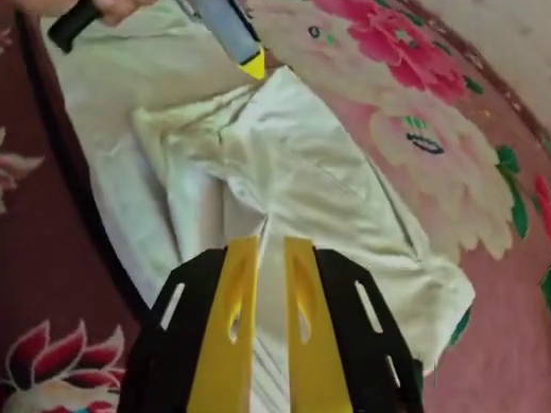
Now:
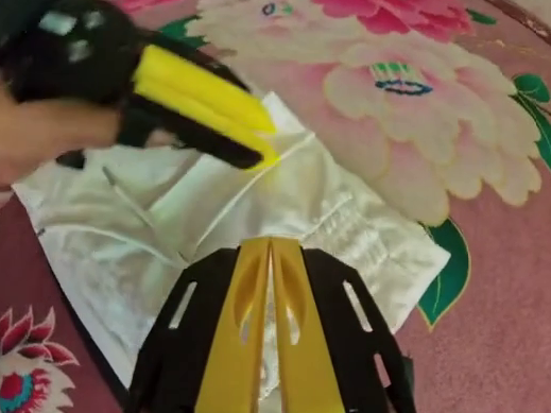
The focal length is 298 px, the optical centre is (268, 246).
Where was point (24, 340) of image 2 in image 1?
[73, 365]
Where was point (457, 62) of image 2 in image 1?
[459, 127]
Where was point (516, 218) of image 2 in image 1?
[497, 269]
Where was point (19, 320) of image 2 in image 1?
[63, 338]
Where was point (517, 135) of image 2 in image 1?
[499, 201]
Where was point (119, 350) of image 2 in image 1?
hidden
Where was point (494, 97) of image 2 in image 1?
[484, 165]
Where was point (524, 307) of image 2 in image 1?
[501, 337]
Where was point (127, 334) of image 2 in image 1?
hidden
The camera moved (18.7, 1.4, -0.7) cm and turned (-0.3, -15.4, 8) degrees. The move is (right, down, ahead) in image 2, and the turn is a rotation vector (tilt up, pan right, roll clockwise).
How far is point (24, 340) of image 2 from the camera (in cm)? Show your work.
In image 1: (73, 365)
Lens distortion: too large to triangulate
Depth by eye ≈ 26.7 cm
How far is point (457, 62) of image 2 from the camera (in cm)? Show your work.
In image 1: (459, 127)
Lens distortion: too large to triangulate
Depth by eye ≈ 50.6 cm
